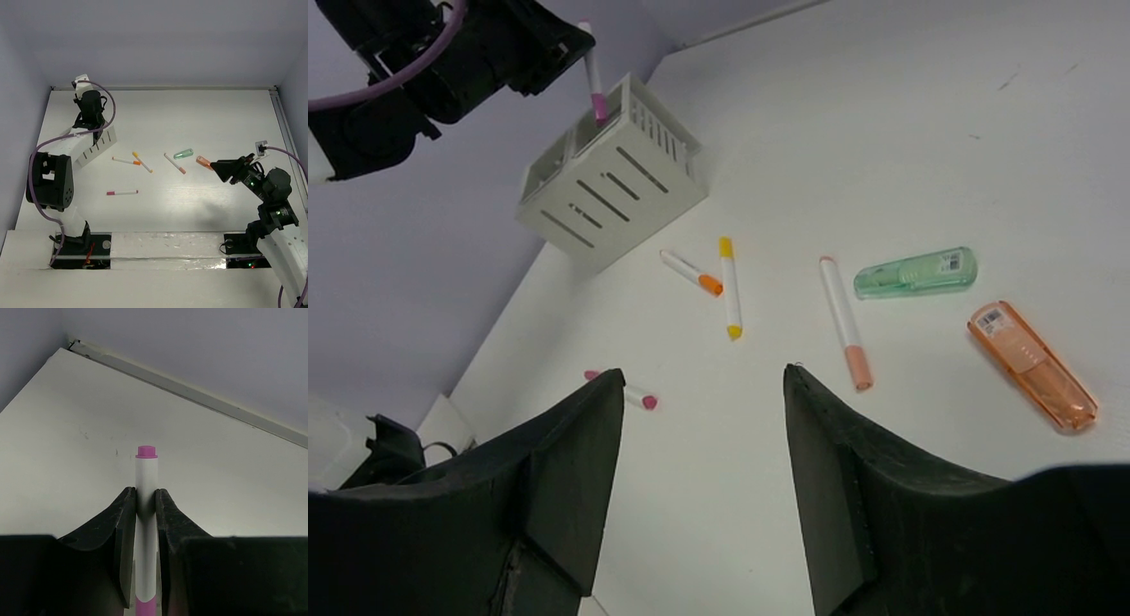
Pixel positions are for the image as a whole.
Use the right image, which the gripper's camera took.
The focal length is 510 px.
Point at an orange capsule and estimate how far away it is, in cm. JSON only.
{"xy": [1031, 365], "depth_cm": 27.5}
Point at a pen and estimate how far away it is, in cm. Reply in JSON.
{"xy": [591, 71], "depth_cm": 54.4}
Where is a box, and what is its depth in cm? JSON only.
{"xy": [611, 173], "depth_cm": 55.4}
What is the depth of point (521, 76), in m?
0.483
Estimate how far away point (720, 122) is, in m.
0.652
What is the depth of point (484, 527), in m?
0.064
